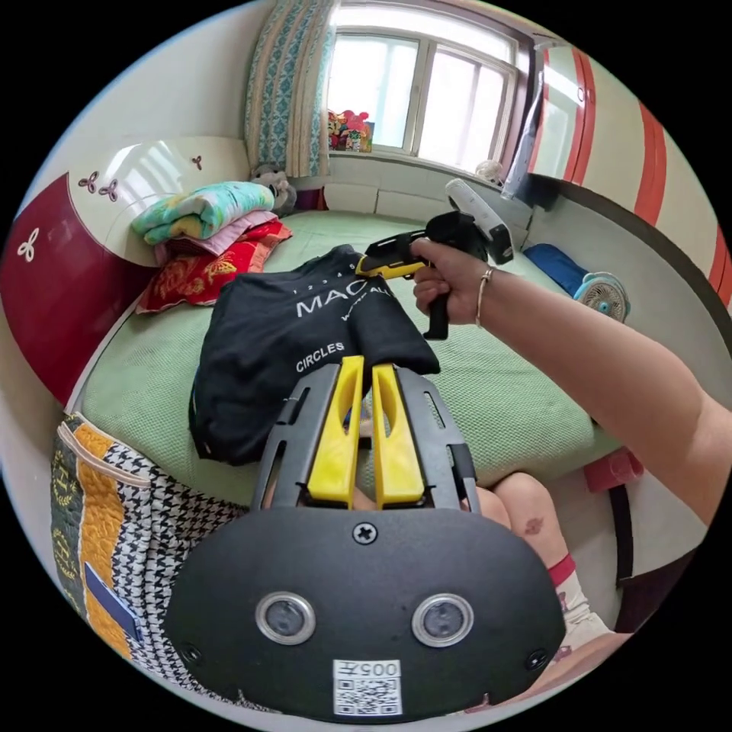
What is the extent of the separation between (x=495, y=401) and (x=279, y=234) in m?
0.954

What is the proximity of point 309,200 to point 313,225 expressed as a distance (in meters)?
0.452

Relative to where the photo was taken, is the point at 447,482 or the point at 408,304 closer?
the point at 447,482

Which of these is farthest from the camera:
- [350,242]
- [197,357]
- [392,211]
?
[392,211]

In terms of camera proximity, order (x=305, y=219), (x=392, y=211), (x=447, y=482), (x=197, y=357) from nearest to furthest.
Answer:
(x=447, y=482), (x=197, y=357), (x=305, y=219), (x=392, y=211)

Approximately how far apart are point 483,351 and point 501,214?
1596 millimetres

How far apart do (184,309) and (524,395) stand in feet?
3.018

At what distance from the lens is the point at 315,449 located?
0.073 m

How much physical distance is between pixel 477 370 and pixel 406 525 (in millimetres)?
460

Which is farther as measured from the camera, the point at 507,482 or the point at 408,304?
the point at 408,304

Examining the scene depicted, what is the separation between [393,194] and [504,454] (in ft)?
5.371

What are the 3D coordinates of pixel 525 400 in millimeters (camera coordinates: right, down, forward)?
(349, 67, 398)

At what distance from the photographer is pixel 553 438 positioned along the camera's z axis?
346mm

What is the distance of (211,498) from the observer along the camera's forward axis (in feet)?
1.081

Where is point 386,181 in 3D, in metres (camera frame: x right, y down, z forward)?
(0.123, -1.301, 1.127)

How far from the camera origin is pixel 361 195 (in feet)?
3.925

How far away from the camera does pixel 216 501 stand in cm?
34.0

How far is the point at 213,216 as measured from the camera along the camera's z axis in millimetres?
385

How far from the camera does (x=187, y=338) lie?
399 millimetres

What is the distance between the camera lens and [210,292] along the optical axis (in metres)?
0.480

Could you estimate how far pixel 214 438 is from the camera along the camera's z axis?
0.198m

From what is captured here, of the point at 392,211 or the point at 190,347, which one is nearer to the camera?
the point at 190,347

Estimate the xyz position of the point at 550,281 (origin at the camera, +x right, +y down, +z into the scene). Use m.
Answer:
(1.121, -0.549, 0.965)
